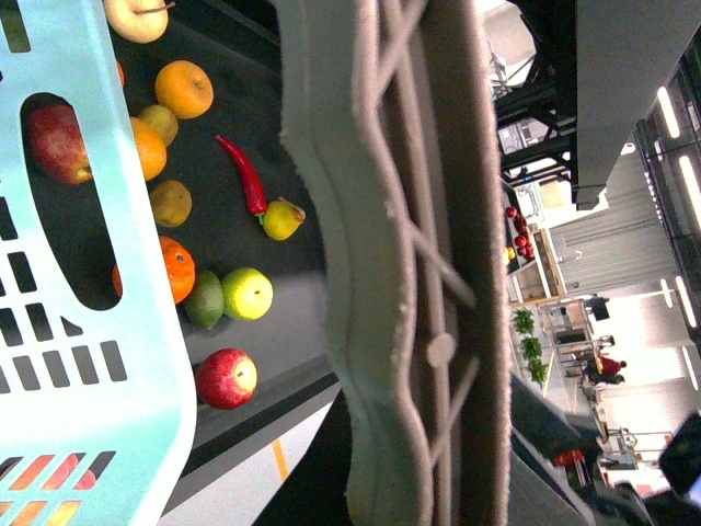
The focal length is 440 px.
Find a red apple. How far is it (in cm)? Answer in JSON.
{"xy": [227, 377], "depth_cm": 54.0}
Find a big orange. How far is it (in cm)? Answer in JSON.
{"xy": [149, 143], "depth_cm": 51.4}
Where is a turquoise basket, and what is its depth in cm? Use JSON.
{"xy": [123, 416], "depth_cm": 22.8}
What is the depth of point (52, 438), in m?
0.227
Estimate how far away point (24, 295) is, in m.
0.238
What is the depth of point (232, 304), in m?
0.610
